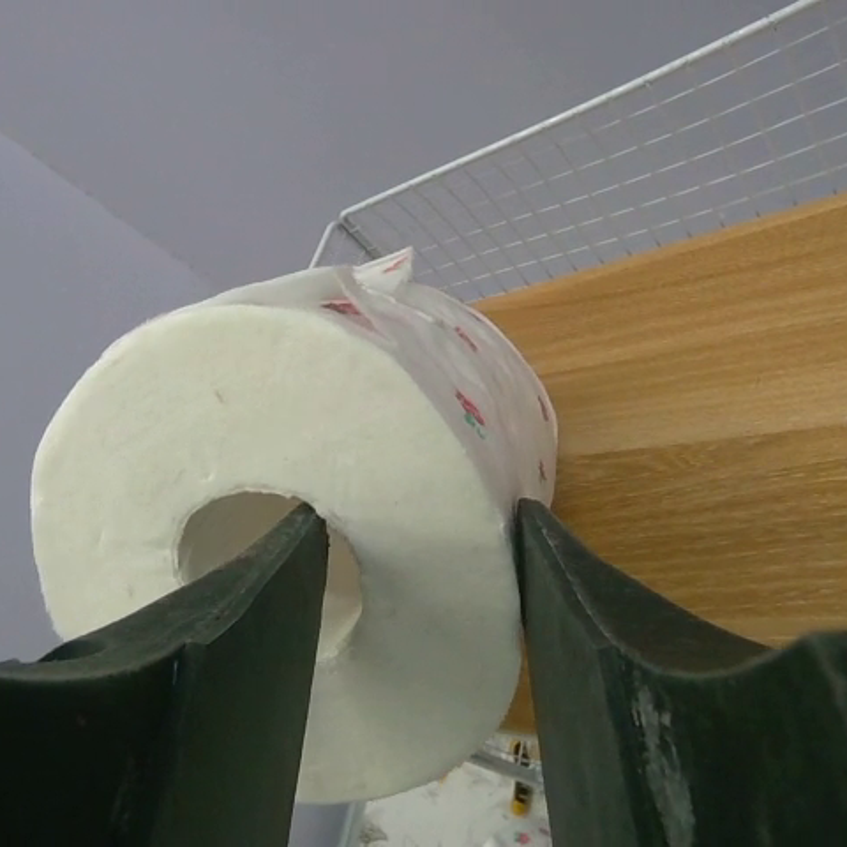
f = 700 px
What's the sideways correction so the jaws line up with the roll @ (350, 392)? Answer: Left: 13 millimetres
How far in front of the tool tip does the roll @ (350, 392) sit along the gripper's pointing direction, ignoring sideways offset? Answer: 12 millimetres
